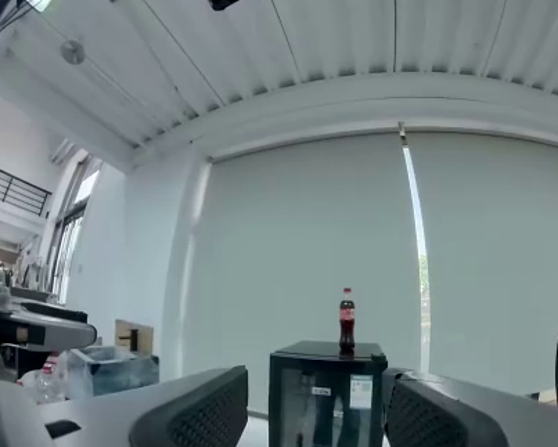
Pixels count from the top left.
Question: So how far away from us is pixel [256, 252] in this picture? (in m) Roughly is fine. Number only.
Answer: 1.45

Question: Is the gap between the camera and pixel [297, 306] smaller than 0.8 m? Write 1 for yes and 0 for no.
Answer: 0

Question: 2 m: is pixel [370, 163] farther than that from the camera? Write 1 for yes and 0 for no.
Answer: 0

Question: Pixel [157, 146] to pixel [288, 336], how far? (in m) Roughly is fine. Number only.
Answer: 2.24

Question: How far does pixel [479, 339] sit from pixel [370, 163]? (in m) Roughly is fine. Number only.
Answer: 1.33

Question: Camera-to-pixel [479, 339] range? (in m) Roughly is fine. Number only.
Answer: 0.71

